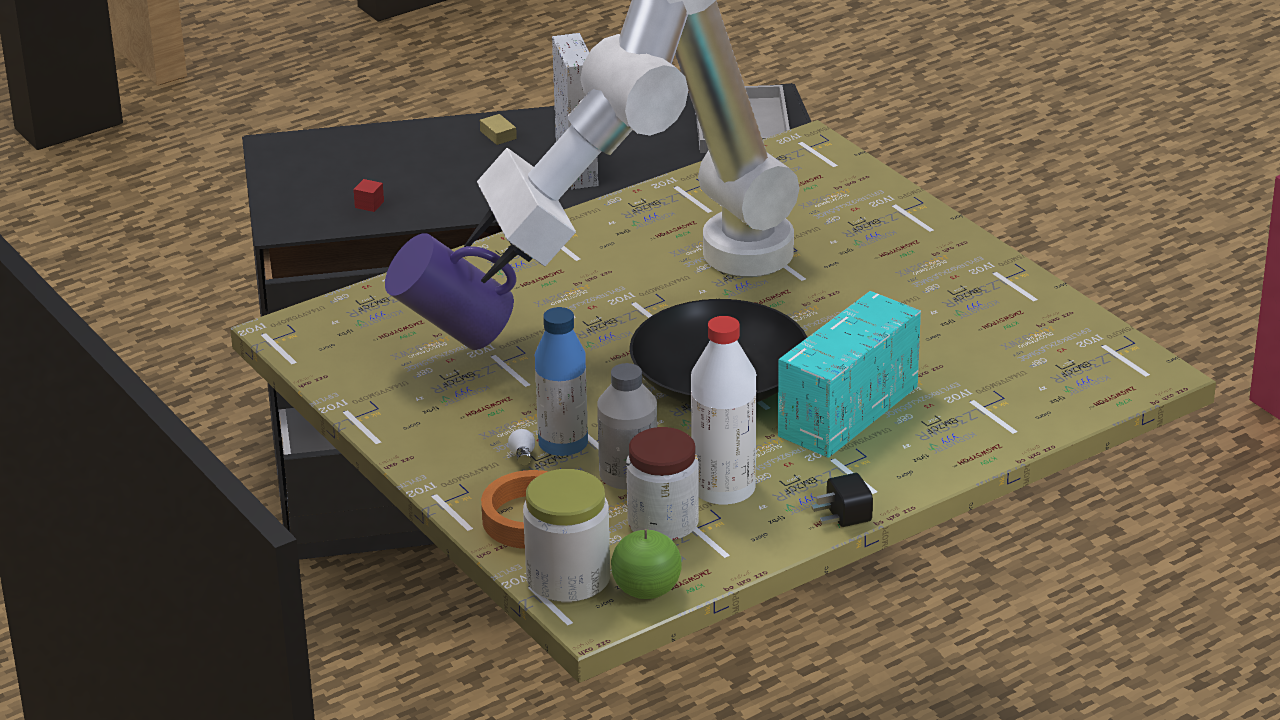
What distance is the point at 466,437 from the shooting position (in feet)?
9.898

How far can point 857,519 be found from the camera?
9.425 feet

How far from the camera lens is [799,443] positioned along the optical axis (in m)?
2.993

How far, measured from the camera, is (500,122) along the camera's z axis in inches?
160.47

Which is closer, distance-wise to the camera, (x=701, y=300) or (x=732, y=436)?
(x=732, y=436)

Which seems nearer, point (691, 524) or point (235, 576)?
point (235, 576)

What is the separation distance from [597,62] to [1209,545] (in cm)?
149.5

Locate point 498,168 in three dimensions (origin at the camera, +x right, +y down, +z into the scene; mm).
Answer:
(-147, -199, 3089)

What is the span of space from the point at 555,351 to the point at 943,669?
46.19 inches

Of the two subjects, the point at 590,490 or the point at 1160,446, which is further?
the point at 1160,446

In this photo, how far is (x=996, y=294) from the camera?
3.226 m

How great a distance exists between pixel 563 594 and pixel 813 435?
34.6 centimetres

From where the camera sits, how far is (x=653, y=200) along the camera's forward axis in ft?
11.172

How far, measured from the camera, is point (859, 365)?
2962 mm

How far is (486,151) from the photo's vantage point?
404.7cm

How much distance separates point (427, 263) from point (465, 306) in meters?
0.064

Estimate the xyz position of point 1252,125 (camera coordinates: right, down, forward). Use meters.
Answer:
(1.054, -0.403, 5.113)
